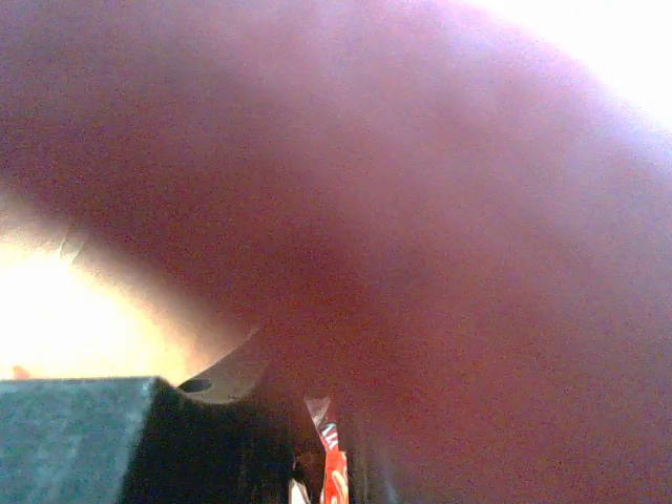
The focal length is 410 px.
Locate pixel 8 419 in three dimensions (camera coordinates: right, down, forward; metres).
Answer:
(-0.026, 0.013, 0.032)

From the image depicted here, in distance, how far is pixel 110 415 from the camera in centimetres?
3.2

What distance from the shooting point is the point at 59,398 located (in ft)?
0.11

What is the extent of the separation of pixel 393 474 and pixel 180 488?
0.02 metres

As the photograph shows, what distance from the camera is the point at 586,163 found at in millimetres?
143

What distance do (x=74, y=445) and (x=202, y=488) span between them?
10mm

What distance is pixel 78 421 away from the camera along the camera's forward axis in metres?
0.03

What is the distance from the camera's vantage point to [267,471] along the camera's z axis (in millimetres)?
57

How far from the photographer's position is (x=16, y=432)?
0.03 meters

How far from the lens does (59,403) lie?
3.3cm

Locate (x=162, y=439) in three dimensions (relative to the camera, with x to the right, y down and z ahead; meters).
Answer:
(-0.013, 0.014, 0.031)

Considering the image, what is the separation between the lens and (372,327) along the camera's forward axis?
0.12 meters

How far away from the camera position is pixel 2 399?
0.03 m

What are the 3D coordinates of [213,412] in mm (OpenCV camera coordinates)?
(-10, 13, 34)
